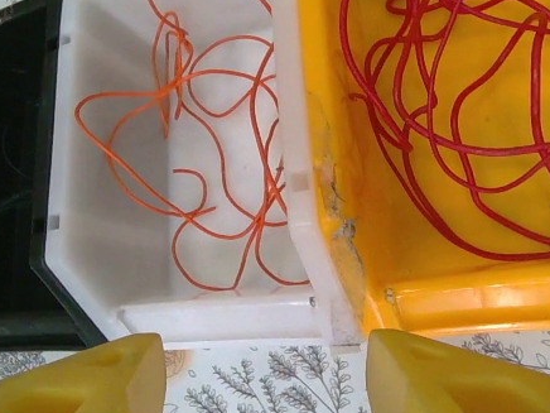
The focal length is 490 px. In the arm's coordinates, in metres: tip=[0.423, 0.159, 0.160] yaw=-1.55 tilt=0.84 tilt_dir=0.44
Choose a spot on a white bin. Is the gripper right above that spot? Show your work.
White bin: pixel (109, 248)
Where the gripper would land: (397, 336)
Offset right in the image ≈ -0.117 m
Offset up in the image ≈ 0.040 m
Image right, in the arm's axes = (cos(yaw), sin(yaw)) = (cos(-1.55), sin(-1.55)) = (0.021, -1.000)
Image up, in the arm's axes = (-sin(yaw), cos(yaw)) = (1.000, 0.021)
Move = offset right × image right + offset up × image up = -0.117 × (0.021, -1.000) + 0.040 × (1.000, 0.021) = (0.038, 0.118) m
Goal = tip + move = (0.423, 0.159) + (0.038, 0.118) = (0.461, 0.277) m
Distance to move = √(0.038² + 0.118²) = 0.124 m
Lined up (within 0.02 m)? 0.124 ≥ 0.02, so no
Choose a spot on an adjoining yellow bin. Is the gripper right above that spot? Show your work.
Adjoining yellow bin: pixel (430, 287)
Where the gripper would land: (397, 336)
Offset right in the image ≈ 0.020 m
Offset up in the image ≈ 0.018 m
Image right, in the arm's axes = (cos(yaw), sin(yaw)) = (cos(-1.55), sin(-1.55)) = (0.021, -1.000)
Image up, in the arm's axes = (-sin(yaw), cos(yaw)) = (1.000, 0.021)
Move = offset right × image right + offset up × image up = 0.020 × (0.021, -1.000) + 0.018 × (1.000, 0.021) = (0.018, -0.020) m
Goal = tip + move = (0.423, 0.159) + (0.018, -0.020) = (0.441, 0.139) m
Distance to move = √(0.018² + (-0.020)²) = 0.027 m
Lined up (within 0.02 m)? 0.027 ≥ 0.02, so no
